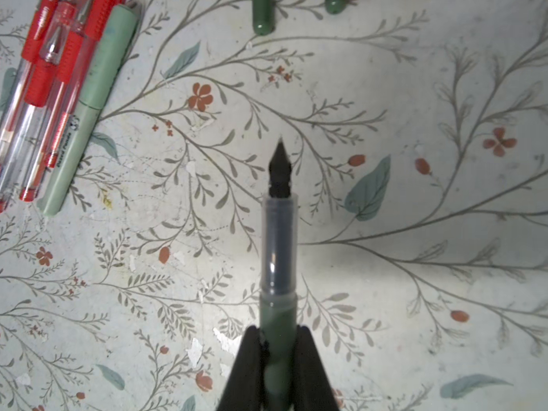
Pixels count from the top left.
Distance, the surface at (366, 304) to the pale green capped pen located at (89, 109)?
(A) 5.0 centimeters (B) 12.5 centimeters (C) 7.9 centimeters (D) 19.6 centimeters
D
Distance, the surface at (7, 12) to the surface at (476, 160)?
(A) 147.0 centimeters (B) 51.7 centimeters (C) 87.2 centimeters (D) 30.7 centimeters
D
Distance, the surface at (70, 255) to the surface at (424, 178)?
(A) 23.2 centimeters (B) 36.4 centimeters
A
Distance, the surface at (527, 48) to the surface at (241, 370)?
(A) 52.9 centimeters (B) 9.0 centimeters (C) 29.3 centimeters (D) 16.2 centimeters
D
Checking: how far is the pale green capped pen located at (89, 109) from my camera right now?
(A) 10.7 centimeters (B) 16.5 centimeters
B
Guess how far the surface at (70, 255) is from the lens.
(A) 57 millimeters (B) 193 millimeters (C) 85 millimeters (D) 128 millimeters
B
